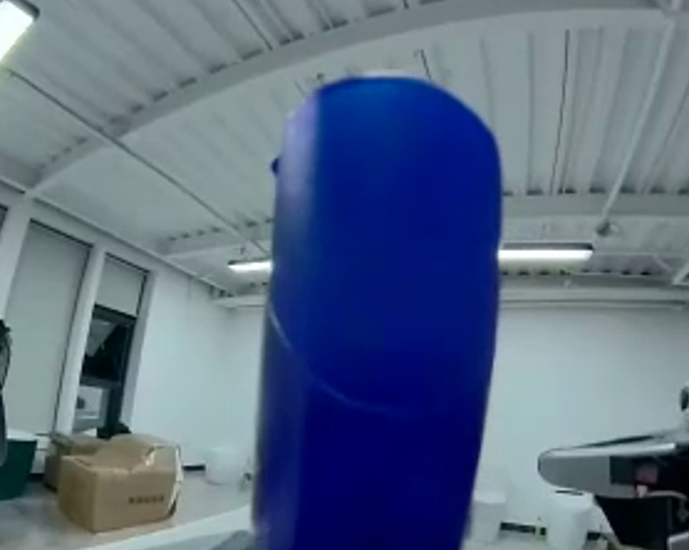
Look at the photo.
### Could you estimate how far the surface at x=132, y=45 is from the camera?
6.0 feet

### Could you estimate how far the surface at x=73, y=174 is from the camera?
9.6 feet

### Could you estimate how far the surface at x=28, y=402 is from the camera?
9.2 feet

